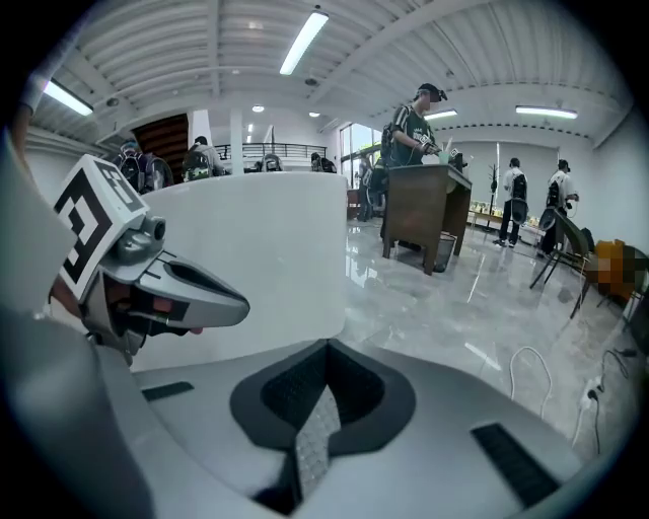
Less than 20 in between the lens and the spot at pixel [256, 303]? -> yes
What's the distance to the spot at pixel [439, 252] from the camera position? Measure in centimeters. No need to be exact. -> 97 cm
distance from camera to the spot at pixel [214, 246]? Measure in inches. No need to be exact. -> 11 in
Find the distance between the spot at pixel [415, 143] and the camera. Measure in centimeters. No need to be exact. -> 101 cm
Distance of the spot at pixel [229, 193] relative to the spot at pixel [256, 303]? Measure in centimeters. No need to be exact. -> 28 cm
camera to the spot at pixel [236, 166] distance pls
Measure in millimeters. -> 2296 mm
